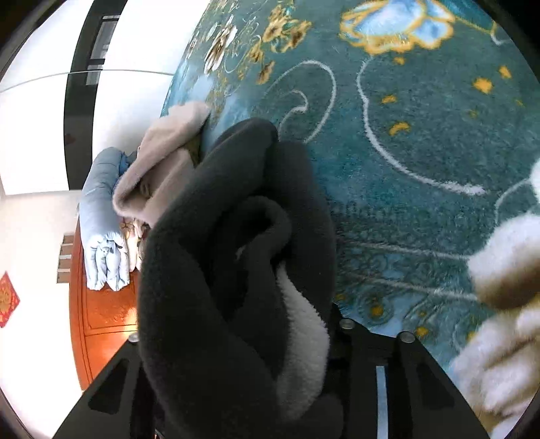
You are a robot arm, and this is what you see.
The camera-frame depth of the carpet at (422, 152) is 72 mm.
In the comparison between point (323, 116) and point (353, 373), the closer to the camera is point (353, 373).
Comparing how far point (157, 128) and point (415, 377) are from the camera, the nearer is point (415, 377).
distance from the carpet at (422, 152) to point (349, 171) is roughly 45 mm
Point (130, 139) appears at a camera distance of 1202 mm.
